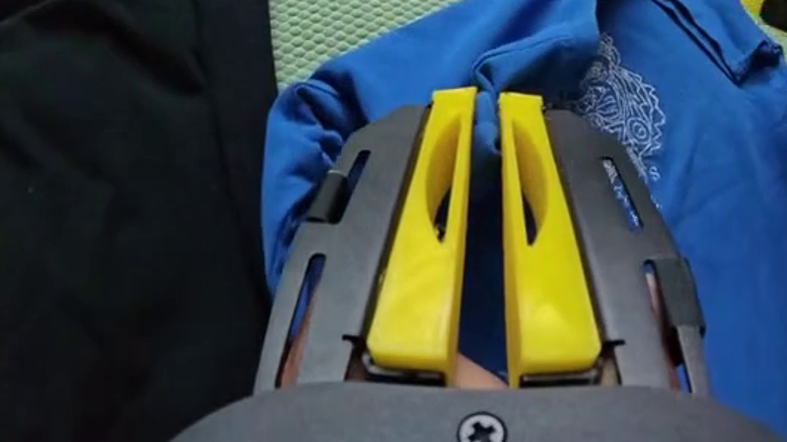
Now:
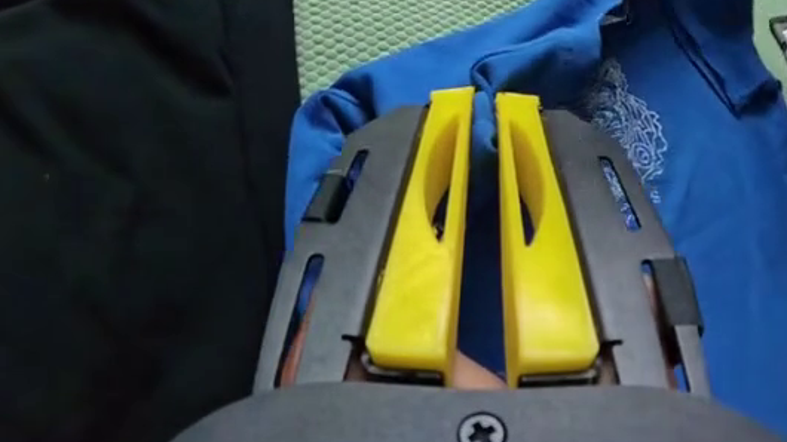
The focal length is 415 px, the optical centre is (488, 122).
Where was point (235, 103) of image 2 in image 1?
[210, 99]
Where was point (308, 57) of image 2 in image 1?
[285, 49]
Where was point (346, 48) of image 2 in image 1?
[324, 37]
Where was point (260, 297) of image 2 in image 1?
[240, 293]
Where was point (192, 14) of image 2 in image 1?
[165, 14]
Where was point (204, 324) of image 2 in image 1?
[186, 322]
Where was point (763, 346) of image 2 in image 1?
[774, 323]
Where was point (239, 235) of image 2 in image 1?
[217, 231]
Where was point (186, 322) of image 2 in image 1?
[169, 321]
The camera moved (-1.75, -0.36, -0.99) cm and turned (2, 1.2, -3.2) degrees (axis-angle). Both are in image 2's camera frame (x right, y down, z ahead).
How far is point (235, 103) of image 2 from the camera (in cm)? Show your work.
In image 1: (210, 99)
Lens distortion: too large to triangulate
Depth ≈ 21.9 cm
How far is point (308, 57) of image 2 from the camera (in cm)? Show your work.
In image 1: (285, 49)
Lens distortion: too large to triangulate
Depth ≈ 29.1 cm
